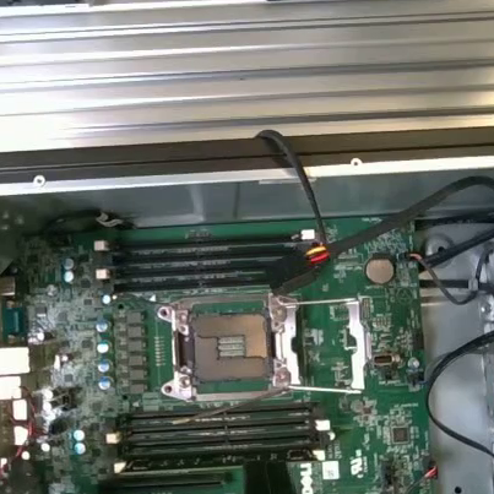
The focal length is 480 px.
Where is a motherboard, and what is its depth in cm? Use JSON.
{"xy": [177, 373], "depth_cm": 35.2}
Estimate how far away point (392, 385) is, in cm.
36.0
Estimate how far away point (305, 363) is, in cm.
36.0
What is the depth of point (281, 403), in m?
0.357
